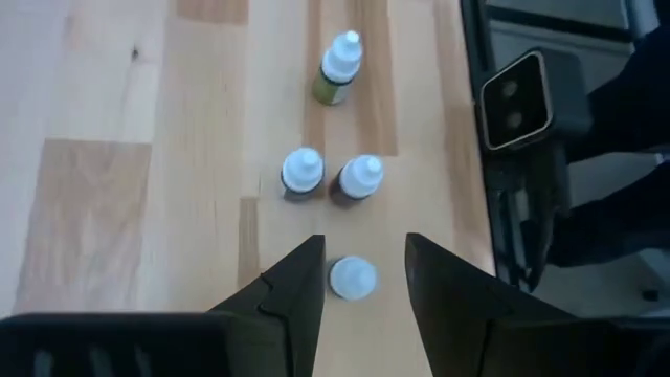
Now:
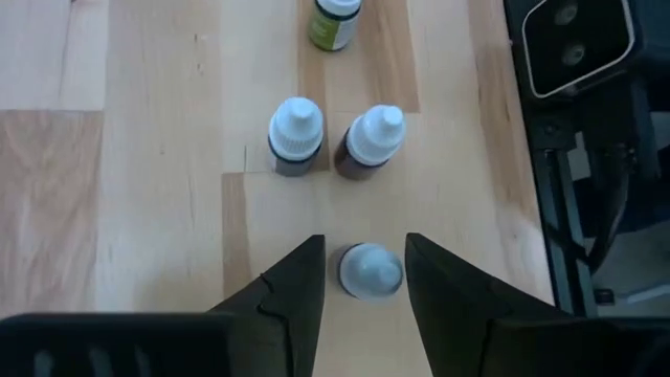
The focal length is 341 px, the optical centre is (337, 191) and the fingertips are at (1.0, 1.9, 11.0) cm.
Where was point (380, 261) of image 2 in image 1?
[363, 270]
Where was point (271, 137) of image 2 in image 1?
[284, 175]
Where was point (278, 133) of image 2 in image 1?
[290, 172]
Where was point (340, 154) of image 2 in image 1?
[334, 187]
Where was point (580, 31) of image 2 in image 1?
[518, 104]
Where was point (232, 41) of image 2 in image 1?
[254, 92]
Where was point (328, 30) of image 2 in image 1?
[329, 91]
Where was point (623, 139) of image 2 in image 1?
[549, 187]
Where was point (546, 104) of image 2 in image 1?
[497, 154]
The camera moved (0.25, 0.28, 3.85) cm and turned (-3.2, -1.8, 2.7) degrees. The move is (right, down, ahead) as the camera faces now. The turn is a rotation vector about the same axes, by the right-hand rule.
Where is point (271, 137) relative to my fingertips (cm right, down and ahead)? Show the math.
Same point in image 1: (284, 175)
Lens distortion: small
With the camera's turn undone = (284, 175) rotated by (3.2, 1.8, -2.7) degrees = (294, 158)
Parallax in x = 294 - 271 = 23 px
Pixels from centre = 294 - 337 = -43 px
Depth = (focal length × move right - pixels from centre × move ahead) / parallax = (341 × 0.25 - (-43) × 3.85) / 23 = (85.25 - (-165.55)) / 23 = 250.8 / 23 = 10.9 cm
Right of the camera = (x - centre x) × depth / focal length = (271 - 337) × 10.9 / 341 = -2.1 cm
Down from the camera = (y - centre y) × depth / focal length = (137 - 191) × 10.9 / 341 = -1.7 cm
From the fingertips = (right, down, depth) - fingertips = (-2.1, -1.7, 10.9) - (1.0, 1.9, 11.0) = (-3.1, -3.6, -0.1) cm
Is that point where the fingertips would close? no
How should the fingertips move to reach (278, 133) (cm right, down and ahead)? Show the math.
Same point in image 1: (290, 172)
Lens distortion: small
With the camera's turn undone = (290, 172) rotated by (3.2, 1.8, -2.7) degrees = (299, 155)
Parallax in y = 155 - 133 = 22 px
Pixels from centre = 155 - 191 = -36 px
Depth = (focal length × move down - pixels from centre × move ahead) / parallax = (341 × 0.28 - (-36) × 3.85) / 22 = (95.48 - (-138.6)) / 22 = 234.08 / 22 = 10.6 cm
Right of the camera = (x - centre x) × depth / focal length = (278 - 337) × 10.6 / 341 = -1.8 cm
Down from the camera = (y - centre y) × depth / focal length = (133 - 191) × 10.6 / 341 = -1.8 cm
From the fingertips = (right, down, depth) - fingertips = (-1.8, -1.8, 10.6) - (1.0, 1.9, 11.0) = (-2.8, -3.7, -0.4) cm
Is that point where the fingertips would close? no
